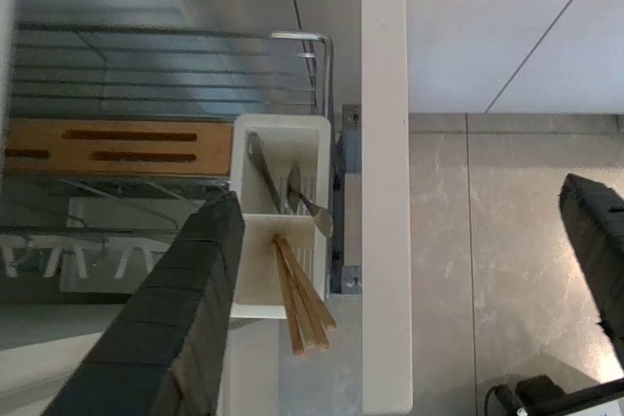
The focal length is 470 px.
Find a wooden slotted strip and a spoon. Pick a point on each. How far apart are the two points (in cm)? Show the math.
Wooden slotted strip: pixel (119, 144), depth ≈ 40.0 cm
Spoon: pixel (296, 189), depth ≈ 43.7 cm
Offset in the image plane ≈ 15.1 cm
Depth offset = 43.7 − 40.0 = 3.7 cm
Straight-line distance = √(offset in the image plane² + depth offset²) = √(15.1² + 3.7²) = 15.5 cm
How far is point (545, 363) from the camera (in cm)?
92.5
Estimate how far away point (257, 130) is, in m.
0.397
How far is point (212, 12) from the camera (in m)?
0.471
